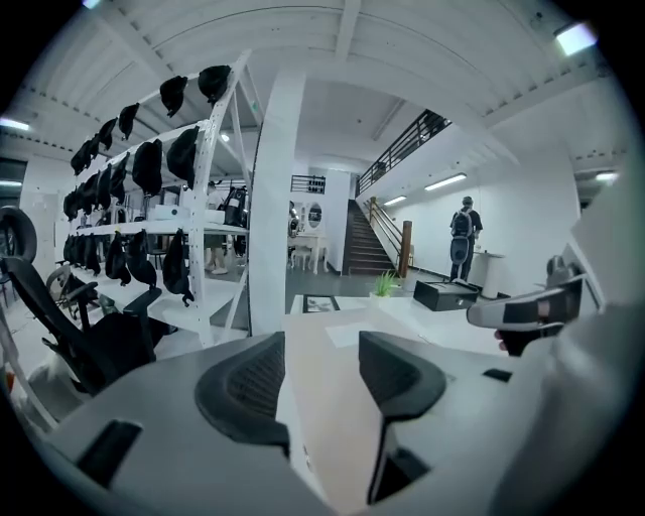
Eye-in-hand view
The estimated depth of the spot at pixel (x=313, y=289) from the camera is 2.26 meters.
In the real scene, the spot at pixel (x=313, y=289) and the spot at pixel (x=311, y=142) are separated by 5.56 meters, point to point.
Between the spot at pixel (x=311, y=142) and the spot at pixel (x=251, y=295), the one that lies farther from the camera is the spot at pixel (x=311, y=142).
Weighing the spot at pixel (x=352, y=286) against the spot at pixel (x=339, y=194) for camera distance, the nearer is the spot at pixel (x=352, y=286).
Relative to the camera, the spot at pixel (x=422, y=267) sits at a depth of 3.68 meters.
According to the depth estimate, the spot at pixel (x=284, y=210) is 0.99 meters from the camera.
